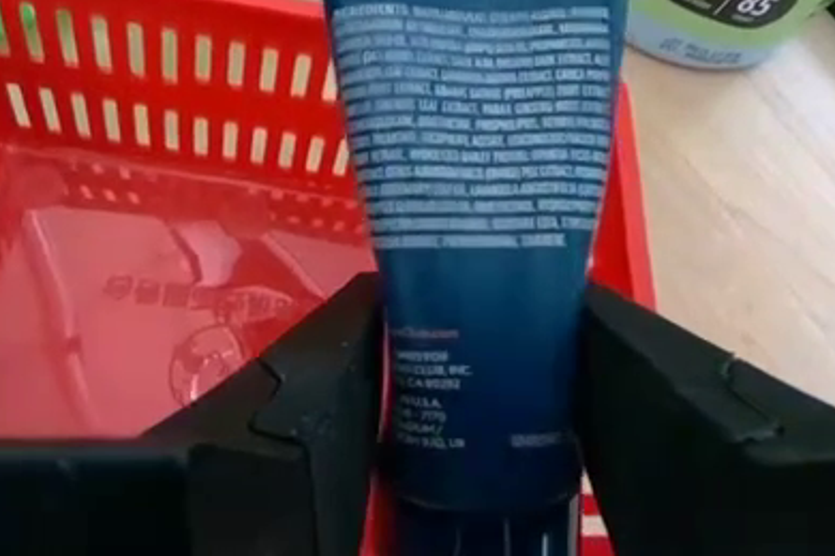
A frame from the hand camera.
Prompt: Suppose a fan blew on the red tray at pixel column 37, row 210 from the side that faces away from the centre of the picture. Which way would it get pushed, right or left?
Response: right

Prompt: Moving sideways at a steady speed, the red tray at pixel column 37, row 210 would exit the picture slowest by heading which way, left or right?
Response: right

